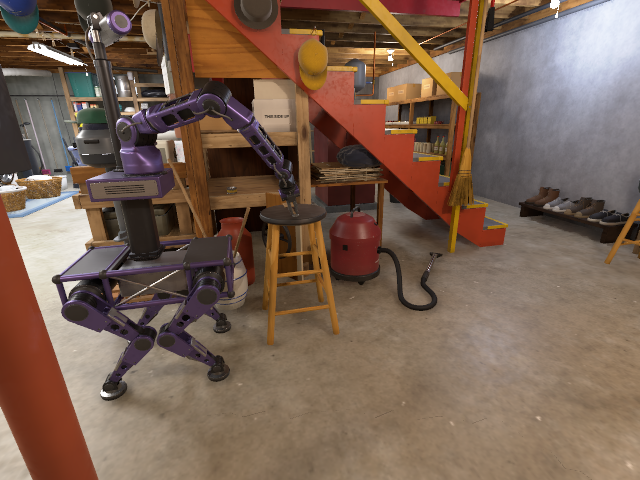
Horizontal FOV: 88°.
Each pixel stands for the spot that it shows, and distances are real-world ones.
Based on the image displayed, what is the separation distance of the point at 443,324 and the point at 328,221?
6.811ft

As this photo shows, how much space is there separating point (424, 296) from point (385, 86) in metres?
6.53

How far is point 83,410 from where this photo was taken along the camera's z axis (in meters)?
1.26

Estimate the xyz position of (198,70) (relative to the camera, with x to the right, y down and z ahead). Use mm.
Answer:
(-738, -1030, 2005)

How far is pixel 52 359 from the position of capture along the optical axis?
0.59 meters

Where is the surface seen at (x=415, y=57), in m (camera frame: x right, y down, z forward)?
(0.623, -1.191, 2.152)

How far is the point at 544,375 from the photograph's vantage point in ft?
4.56

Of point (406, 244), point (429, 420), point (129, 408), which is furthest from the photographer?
point (406, 244)

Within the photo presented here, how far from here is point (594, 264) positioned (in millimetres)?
2439

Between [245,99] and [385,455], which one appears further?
[245,99]

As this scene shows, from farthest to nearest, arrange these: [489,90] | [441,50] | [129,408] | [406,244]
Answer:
[441,50]
[489,90]
[406,244]
[129,408]

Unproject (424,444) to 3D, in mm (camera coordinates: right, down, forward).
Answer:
(350, 684, 1104)

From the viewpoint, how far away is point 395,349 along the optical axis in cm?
156.9

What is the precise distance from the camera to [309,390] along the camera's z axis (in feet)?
4.39

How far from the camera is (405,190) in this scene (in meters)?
3.46

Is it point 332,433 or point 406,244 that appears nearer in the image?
point 332,433

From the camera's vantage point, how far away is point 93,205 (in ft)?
7.05

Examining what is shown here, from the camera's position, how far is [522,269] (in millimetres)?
2381

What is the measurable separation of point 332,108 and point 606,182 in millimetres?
2730

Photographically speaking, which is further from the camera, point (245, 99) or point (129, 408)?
point (245, 99)

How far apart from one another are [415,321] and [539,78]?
135.28 inches

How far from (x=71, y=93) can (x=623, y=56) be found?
8.30m

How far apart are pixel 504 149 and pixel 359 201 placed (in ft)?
6.51
